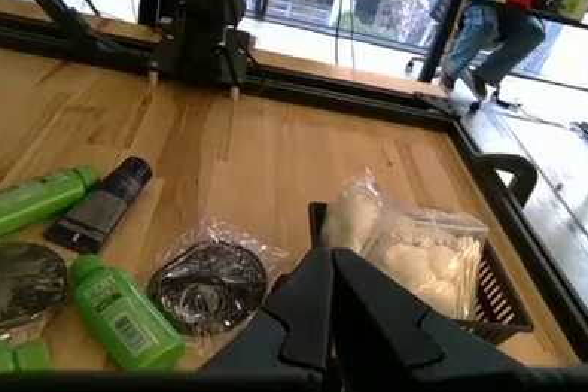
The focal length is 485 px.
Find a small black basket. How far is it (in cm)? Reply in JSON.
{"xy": [498, 304], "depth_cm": 36.8}
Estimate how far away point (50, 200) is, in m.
0.38
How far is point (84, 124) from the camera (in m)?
0.51
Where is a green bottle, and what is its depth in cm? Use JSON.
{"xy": [127, 315], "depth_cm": 30.3}
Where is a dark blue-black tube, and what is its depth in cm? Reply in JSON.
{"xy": [100, 205], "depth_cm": 38.8}
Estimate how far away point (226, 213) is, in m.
0.45
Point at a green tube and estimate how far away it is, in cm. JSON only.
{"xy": [29, 202], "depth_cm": 37.0}
